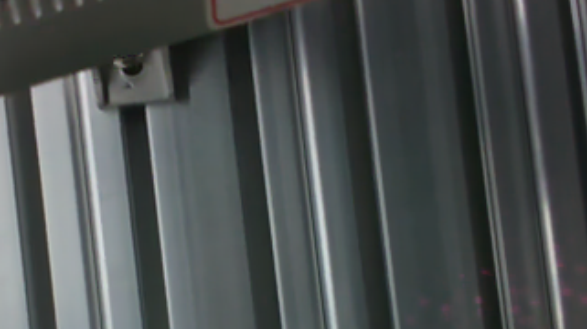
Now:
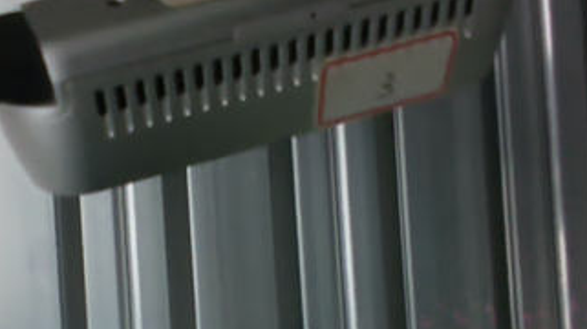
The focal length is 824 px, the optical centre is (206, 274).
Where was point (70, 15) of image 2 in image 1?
out of view
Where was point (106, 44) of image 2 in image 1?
out of view
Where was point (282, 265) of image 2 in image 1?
[252, 236]
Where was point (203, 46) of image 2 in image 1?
out of view
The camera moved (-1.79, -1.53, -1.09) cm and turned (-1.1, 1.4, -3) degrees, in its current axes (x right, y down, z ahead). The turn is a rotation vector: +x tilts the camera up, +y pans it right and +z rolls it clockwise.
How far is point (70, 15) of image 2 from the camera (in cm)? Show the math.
In image 1: out of view, so can't triangulate
Depth by eye ≈ 11.6 cm
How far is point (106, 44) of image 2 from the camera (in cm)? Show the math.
In image 1: out of view, so can't triangulate
Depth by eye ≈ 11.3 cm
